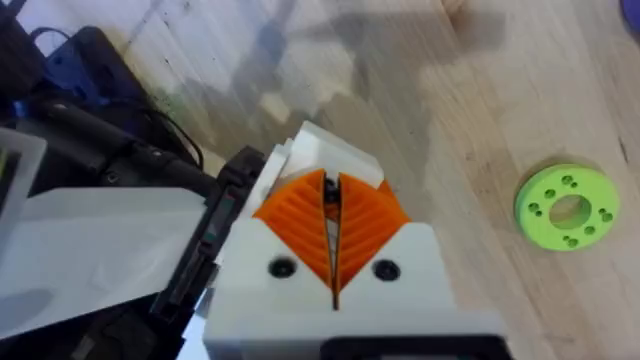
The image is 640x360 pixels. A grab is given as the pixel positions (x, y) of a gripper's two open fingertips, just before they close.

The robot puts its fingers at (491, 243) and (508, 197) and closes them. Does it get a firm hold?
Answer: No

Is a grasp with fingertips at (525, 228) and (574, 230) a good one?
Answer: No

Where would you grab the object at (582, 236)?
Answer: [[559, 205], [583, 149]]

